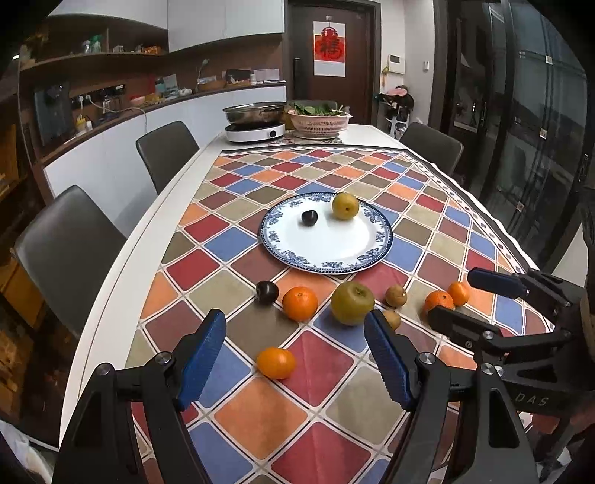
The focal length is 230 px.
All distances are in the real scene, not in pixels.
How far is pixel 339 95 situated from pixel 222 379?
2610 mm

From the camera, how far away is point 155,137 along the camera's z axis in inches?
28.35

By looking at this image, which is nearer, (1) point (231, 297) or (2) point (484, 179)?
(1) point (231, 297)

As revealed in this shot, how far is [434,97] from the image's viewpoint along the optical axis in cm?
133.6

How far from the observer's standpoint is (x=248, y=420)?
0.564 feet

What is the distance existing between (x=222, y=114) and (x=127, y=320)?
6.455ft

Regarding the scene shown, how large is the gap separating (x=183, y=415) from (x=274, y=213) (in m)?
0.340

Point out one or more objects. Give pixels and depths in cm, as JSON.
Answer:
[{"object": "induction cooker", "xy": [255, 131], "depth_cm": 75.4}, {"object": "big green pear", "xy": [351, 302], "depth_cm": 22.6}, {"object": "dark plum", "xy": [309, 218], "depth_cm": 37.9}, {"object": "yellow pear", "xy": [344, 206], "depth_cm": 37.6}, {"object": "blue-rimmed white plate", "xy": [327, 256], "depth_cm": 33.0}]

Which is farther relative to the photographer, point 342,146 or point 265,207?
point 342,146

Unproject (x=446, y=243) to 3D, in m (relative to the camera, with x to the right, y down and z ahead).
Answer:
(0.280, -0.018, 0.356)

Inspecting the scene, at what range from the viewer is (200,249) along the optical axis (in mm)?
355

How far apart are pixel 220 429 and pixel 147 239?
36.6cm

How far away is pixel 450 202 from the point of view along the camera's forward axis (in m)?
0.472

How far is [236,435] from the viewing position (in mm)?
160

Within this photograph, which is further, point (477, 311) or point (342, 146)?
point (342, 146)

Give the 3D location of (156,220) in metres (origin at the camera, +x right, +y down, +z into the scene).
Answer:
(-0.301, -0.071, 0.429)

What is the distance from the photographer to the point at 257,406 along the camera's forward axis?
0.603 feet

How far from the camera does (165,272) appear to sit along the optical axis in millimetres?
316
